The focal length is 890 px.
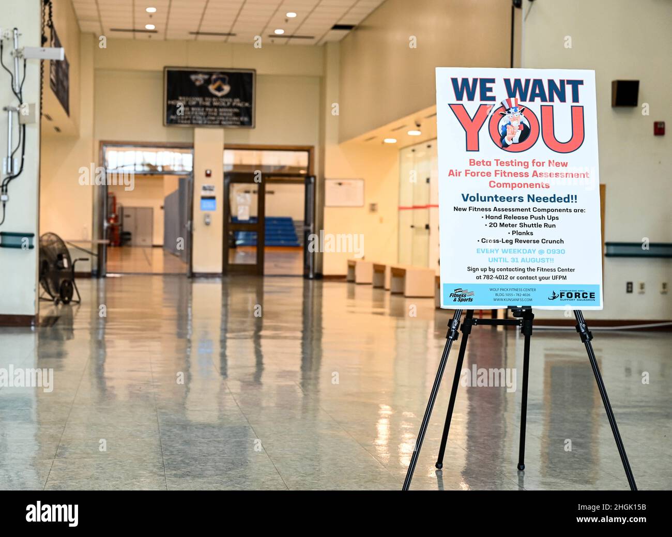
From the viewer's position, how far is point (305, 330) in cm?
905

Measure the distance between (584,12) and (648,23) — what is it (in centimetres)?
76

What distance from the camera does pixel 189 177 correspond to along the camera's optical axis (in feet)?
60.1

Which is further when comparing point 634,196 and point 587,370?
point 634,196

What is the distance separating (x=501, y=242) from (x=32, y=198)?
6.33 m

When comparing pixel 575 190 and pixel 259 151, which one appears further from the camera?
pixel 259 151

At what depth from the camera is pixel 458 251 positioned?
3.55 m

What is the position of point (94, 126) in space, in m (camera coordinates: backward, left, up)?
(-17.98, 4.89, 2.87)

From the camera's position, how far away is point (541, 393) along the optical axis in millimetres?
5684

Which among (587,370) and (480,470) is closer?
(480,470)

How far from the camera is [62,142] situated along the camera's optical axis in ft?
57.2

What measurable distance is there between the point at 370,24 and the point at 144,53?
5041mm

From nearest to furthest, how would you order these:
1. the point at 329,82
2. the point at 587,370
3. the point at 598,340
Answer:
the point at 587,370 → the point at 598,340 → the point at 329,82

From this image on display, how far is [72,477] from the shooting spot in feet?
11.5

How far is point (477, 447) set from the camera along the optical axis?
165 inches

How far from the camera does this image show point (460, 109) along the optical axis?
11.8 feet

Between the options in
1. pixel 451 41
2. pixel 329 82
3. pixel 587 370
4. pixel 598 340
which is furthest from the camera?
pixel 329 82

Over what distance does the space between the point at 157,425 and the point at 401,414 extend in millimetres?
1348

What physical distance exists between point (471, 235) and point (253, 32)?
14.5m

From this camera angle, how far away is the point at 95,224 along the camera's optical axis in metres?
17.8

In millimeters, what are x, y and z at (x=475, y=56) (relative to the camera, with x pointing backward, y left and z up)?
(-10578, -1664, 2522)

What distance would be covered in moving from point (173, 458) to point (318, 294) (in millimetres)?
10314
